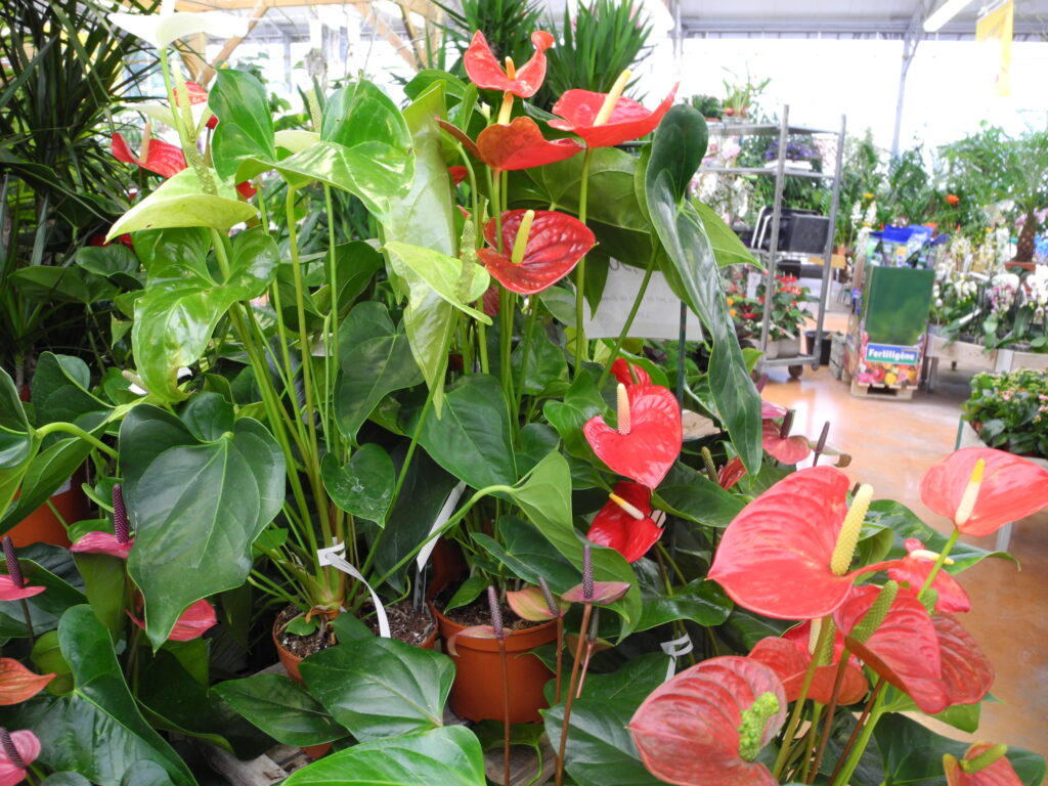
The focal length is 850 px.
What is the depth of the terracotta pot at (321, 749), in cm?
94.0
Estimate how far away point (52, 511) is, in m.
1.210
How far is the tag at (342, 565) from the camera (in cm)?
92.0
